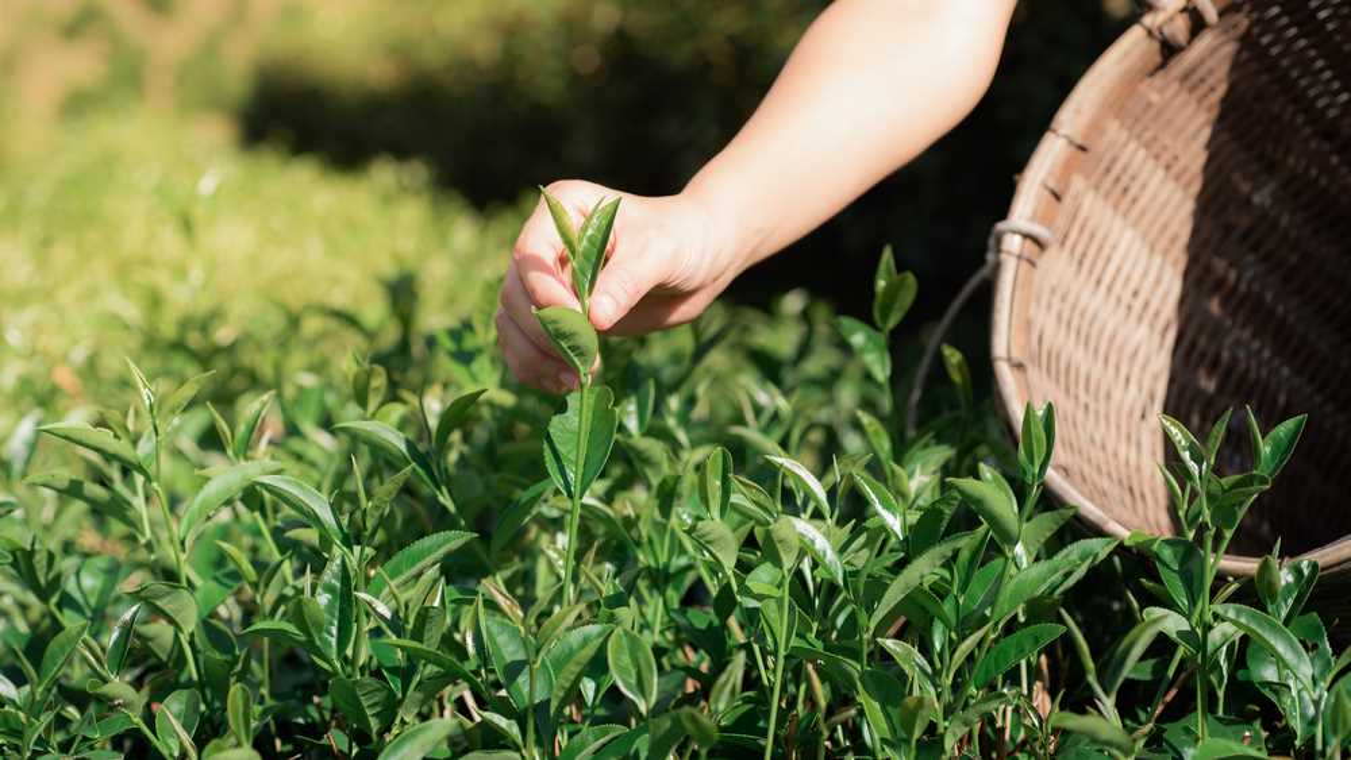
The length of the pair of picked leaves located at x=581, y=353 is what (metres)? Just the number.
0.113
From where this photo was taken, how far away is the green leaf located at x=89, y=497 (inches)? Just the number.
34.2
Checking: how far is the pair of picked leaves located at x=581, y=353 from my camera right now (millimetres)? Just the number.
725
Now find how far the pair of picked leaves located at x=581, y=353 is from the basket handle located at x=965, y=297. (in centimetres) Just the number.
36.1
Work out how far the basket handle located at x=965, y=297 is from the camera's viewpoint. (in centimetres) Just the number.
103.1
